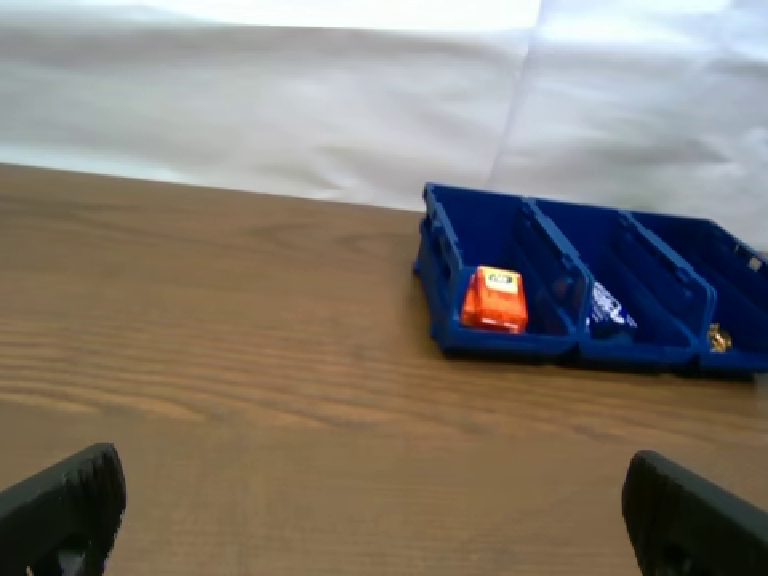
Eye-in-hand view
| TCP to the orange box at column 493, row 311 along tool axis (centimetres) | 27 |
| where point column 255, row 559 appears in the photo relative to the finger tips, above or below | below |
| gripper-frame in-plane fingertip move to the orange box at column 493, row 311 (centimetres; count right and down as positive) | (8, 11) |
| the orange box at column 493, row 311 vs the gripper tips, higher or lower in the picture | higher |
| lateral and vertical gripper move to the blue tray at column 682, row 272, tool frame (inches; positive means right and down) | (9, 4) |
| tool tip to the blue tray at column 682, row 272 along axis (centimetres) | 31 |
